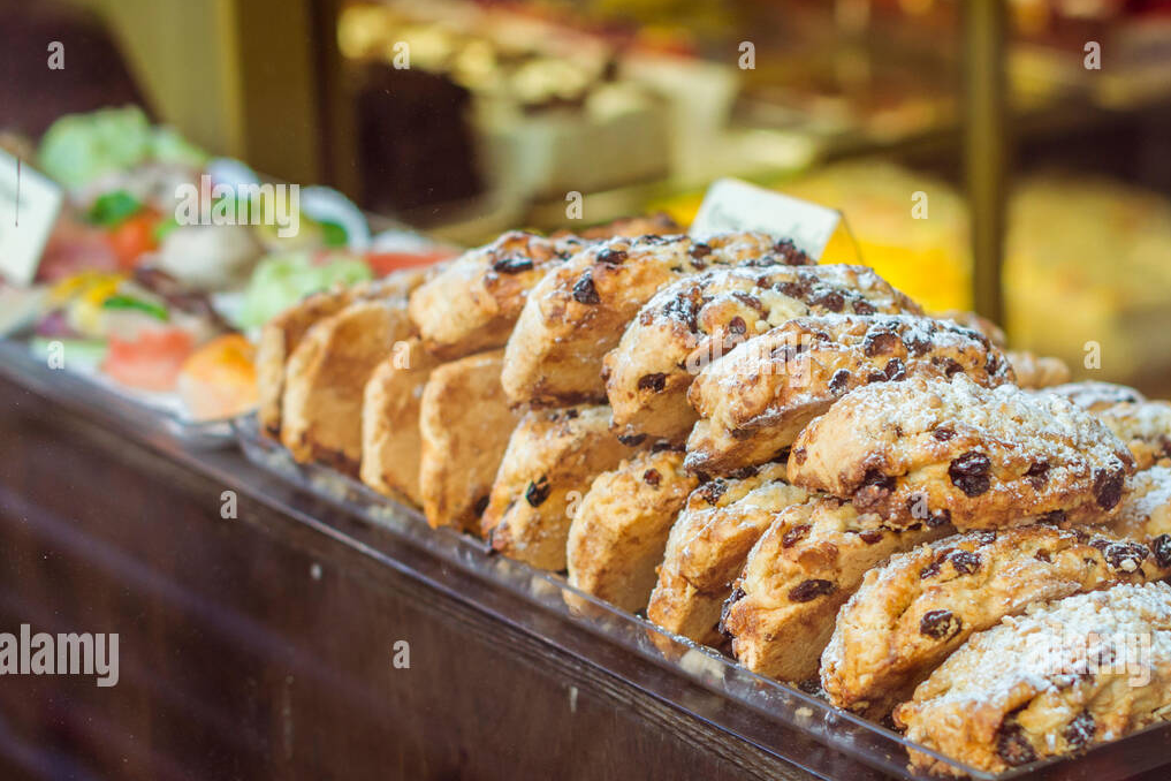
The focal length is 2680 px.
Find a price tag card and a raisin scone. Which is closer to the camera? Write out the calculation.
Price tag card: at (765, 214), depth ≈ 100.0 cm
Raisin scone: at (1073, 676), depth ≈ 76.7 cm
Compare the depths: 76.7 < 100.0
Closer: raisin scone
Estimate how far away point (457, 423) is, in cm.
93.5
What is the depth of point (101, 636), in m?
1.064
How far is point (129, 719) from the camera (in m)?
1.052
